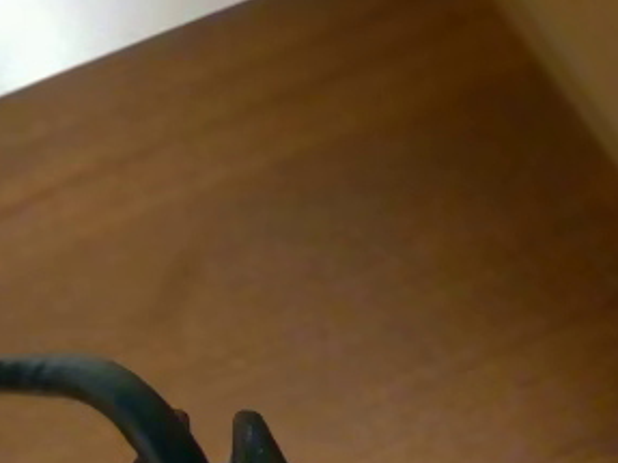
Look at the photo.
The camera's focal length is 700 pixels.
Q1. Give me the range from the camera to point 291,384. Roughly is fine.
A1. The distance between the lens and point 291,384 is 457 mm.

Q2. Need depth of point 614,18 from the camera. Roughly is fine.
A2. The estimated depth of point 614,18 from the camera is 470 mm.

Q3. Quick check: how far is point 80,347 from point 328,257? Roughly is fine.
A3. Point 80,347 and point 328,257 are 180 mm apart.

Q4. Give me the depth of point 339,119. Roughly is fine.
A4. From the viewpoint of this photo, point 339,119 is 529 mm away.

